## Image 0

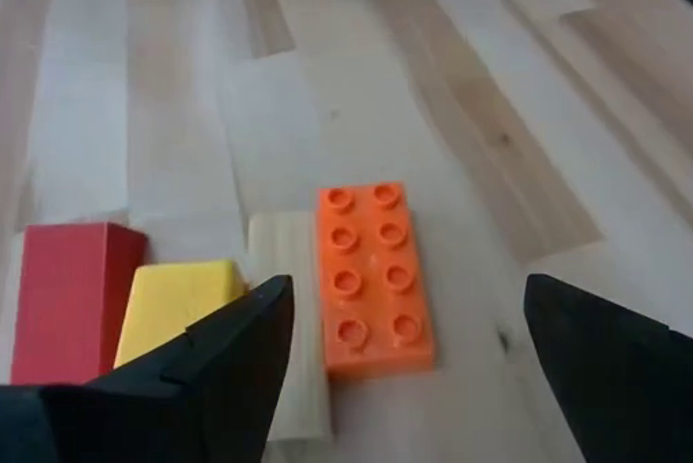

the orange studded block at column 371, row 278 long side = 0.064 m.
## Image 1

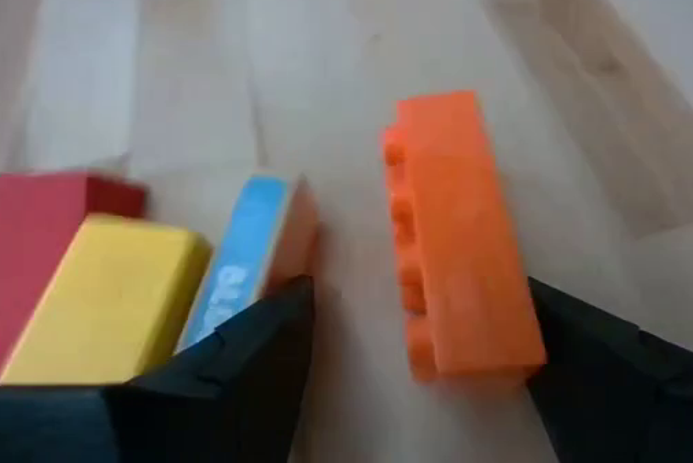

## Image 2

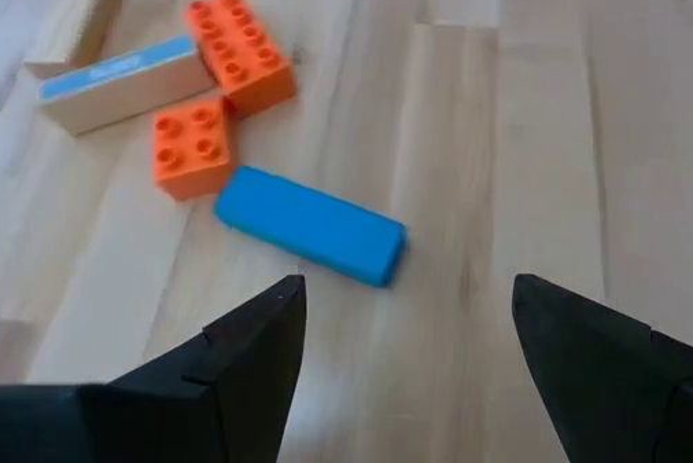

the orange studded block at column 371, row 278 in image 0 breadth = 0.032 m.
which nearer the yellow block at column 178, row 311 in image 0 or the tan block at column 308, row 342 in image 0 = The yellow block.
